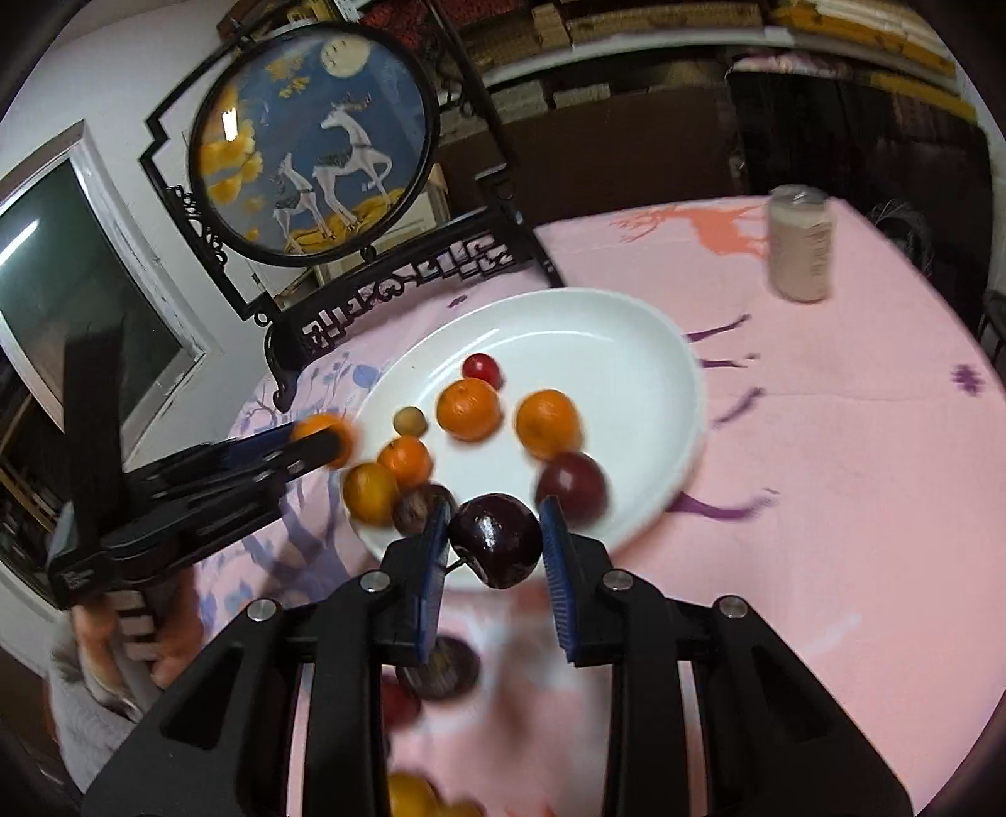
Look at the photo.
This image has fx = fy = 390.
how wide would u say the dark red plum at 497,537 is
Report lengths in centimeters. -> Probably around 3.1 cm.
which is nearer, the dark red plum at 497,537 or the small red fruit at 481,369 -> The dark red plum is closer to the camera.
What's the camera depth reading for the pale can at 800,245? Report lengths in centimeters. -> The depth is 21.4 cm.
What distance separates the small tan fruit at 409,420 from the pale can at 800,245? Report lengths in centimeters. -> Approximately 34.4 cm.
